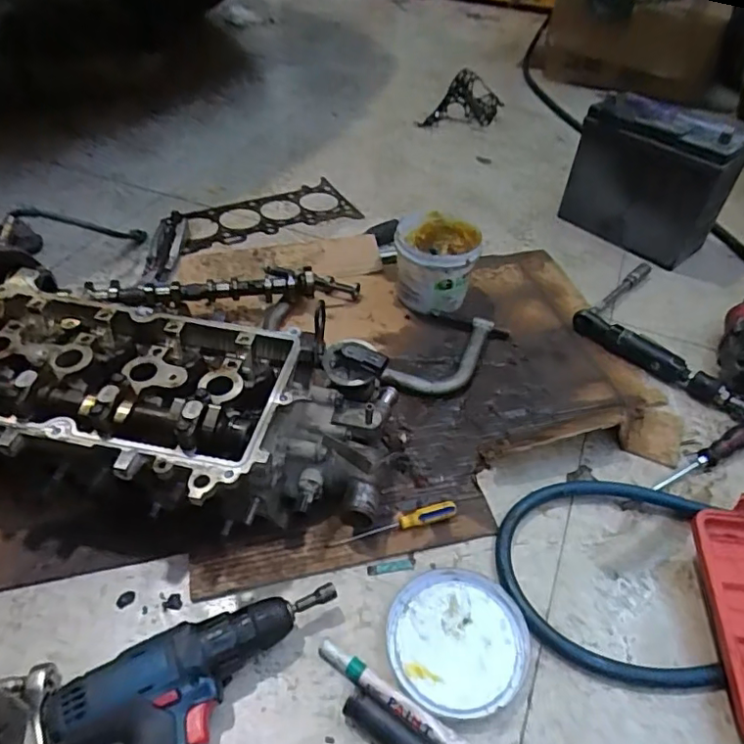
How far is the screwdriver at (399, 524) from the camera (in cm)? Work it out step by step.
Edge pixels: (327, 544), (456, 508)
Real size across the line of sight ≈ 13.4 cm
Size in pixels = √((456 - 327)² + (544 - 508)²) = 134 px
Focal length ≈ 560 px
Distance from the camera = focal length · real size / size in pixels = 560 · 13.4 / 134 = 56.0 cm
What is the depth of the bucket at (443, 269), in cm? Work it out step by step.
Edge pixels: (434, 210), (434, 314)
Real size across the line of sight ≈ 15.2 cm
Size in pixels = 314 - 210 = 104 px
Distance from the camera = focal length · real size / size in pixels = 560 · 15.2 / 104 = 81.8 cm
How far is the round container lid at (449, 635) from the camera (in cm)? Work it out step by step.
Edge pixels: (458, 569), (458, 720)
Real size across the line of sight ≈ 13.3 cm
Size in pixels = 720 - 569 = 151 px
Distance from the camera = focal length · real size / size in pixels = 560 · 13.3 / 151 = 49.3 cm
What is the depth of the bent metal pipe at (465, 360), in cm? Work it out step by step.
Edge pixels: (387, 385), (495, 324)
Real size across the line of sight ≈ 16.2 cm
Size in pixels = √((495 - 387)² + (385 - 324)²) = 124 px
Distance from the camera = focal length · real size / size in pixels = 560 · 16.2 / 124 = 73.2 cm
